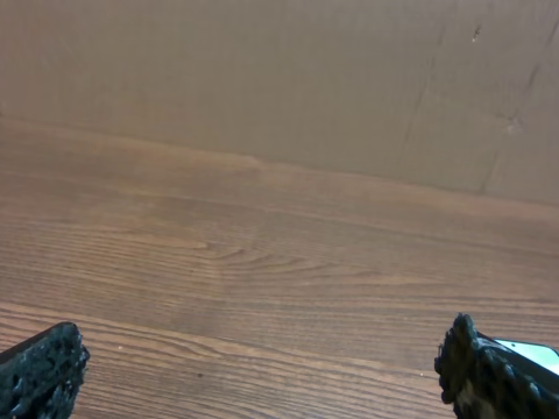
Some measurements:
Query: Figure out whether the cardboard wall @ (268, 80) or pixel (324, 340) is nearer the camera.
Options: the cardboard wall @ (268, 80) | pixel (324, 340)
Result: pixel (324, 340)
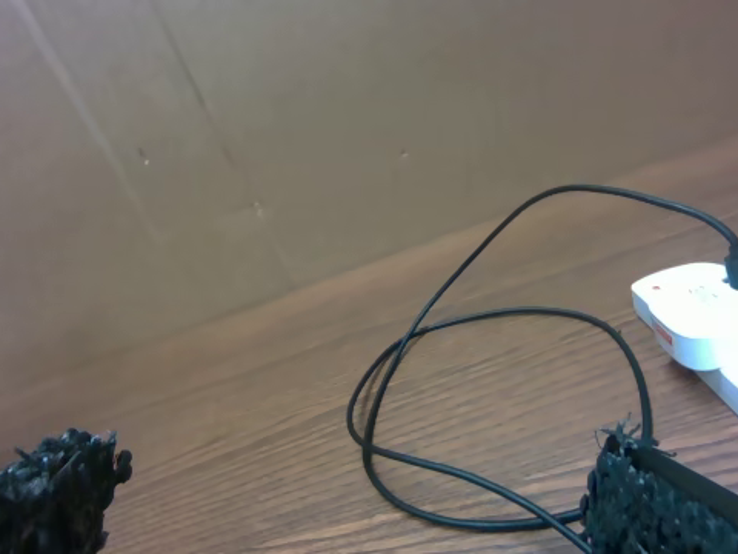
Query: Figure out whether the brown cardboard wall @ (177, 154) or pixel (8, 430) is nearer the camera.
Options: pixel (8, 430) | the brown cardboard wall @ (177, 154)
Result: the brown cardboard wall @ (177, 154)
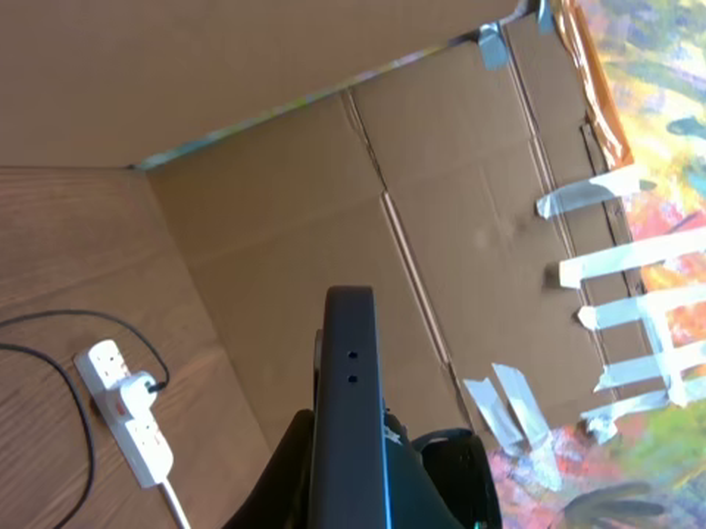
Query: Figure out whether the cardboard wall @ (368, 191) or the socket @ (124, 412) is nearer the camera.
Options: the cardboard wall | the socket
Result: the socket
